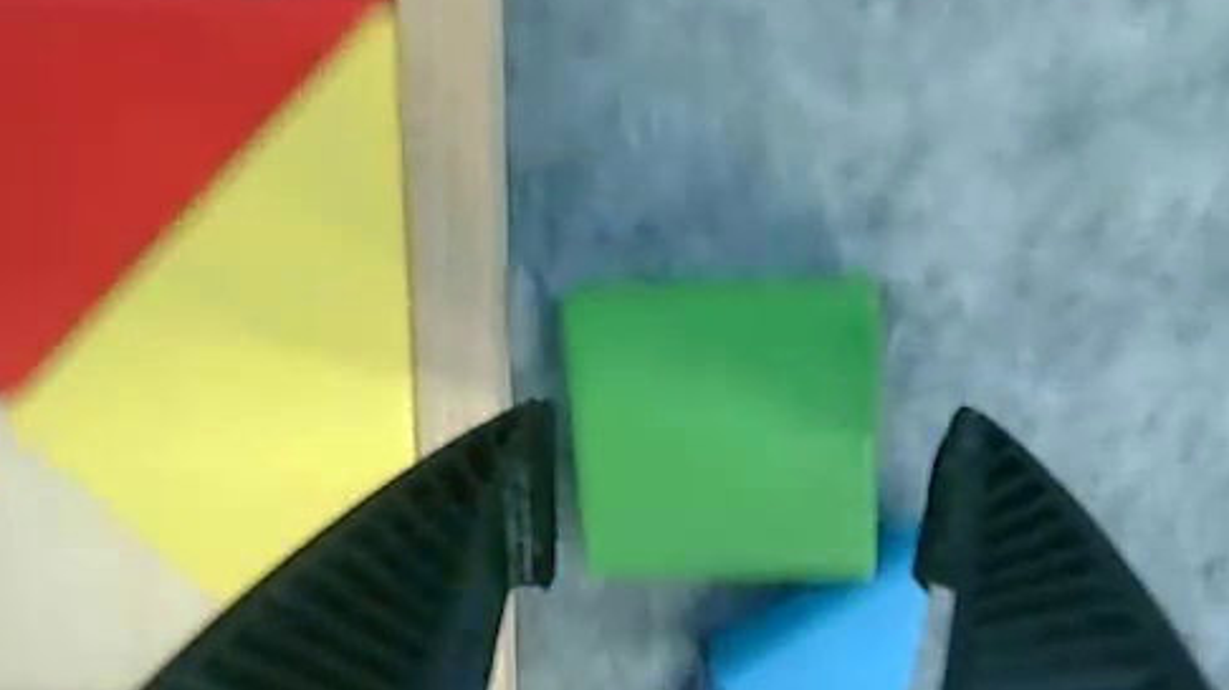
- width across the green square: 3.5 cm
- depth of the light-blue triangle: 14.3 cm
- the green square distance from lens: 13.1 cm
